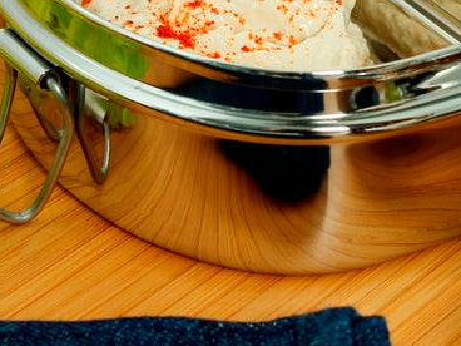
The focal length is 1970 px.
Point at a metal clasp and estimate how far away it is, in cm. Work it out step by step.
Location: (62, 134)
Edges: (24, 222), (26, 44)
Size in pixels = √((26 − 24)² + (222 − 44)²) = 178 px
True size ≈ 3.5 cm
Depth = focal length × true size / size in pixels = 1970 × 3.5 / 178 = 38.7 cm
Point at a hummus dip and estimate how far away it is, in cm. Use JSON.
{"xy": [218, 0], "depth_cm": 40.3}
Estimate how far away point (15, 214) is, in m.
0.396
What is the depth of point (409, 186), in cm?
38.0
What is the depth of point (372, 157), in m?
0.373
